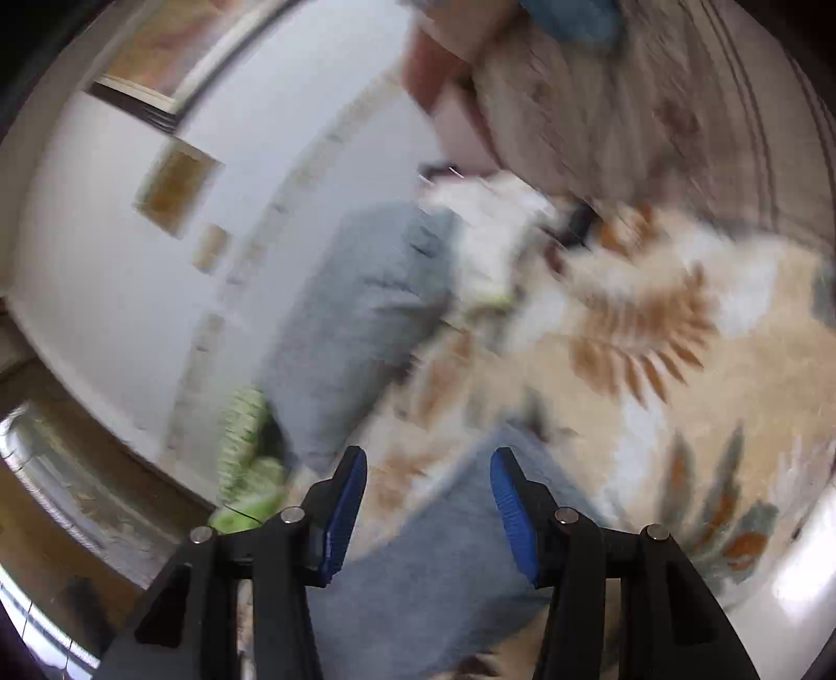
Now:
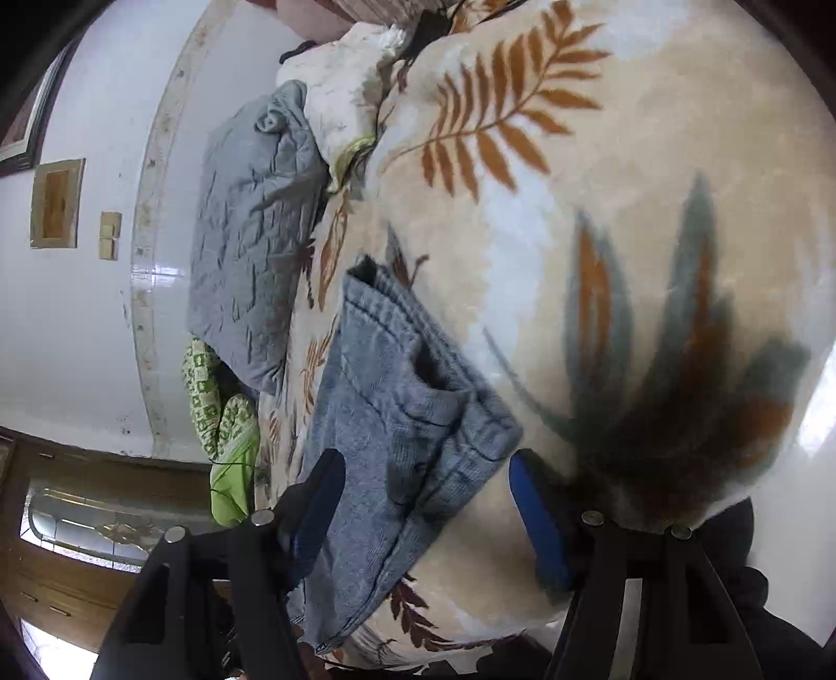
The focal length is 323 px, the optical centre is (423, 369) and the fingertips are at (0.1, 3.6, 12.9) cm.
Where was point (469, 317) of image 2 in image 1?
[601, 480]
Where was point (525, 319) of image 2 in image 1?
[636, 488]
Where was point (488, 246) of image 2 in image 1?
[620, 437]
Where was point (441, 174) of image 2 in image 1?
[588, 371]
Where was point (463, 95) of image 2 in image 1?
[611, 311]
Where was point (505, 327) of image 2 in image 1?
[623, 490]
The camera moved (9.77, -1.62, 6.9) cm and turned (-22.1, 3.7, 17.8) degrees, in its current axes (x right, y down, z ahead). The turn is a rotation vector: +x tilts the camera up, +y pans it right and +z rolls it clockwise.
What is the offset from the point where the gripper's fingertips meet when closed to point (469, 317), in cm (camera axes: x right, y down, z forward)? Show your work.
Same point in image 1: (601, 480)
Lens distortion: too large to triangulate
Depth by eye ≈ 14.3 cm
Right of the camera = (x - centre x) * depth / focal length = (469 - 423) * 14.3 / 323 = 2.0 cm
Down from the camera = (y - centre y) * depth / focal length = (317 - 369) * 14.3 / 323 = -2.3 cm
Offset = (right, down, depth) - fingertips = (2.0, -2.3, 14.3) - (0.1, 3.6, 12.9) = (1.9, -5.9, 1.4) cm
Between the fingers? no
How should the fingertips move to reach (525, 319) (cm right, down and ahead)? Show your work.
Same point in image 1: (636, 488)
Lens distortion: too large to triangulate
Depth by eye ≈ 11.8 cm
Right of the camera ≈ 3.9 cm
Down from the camera ≈ -1.9 cm
Offset = (right, down, depth) - fingertips = (3.9, -1.9, 11.8) - (0.1, 3.6, 12.9) = (3.8, -5.5, -1.1) cm
Between the fingers? no
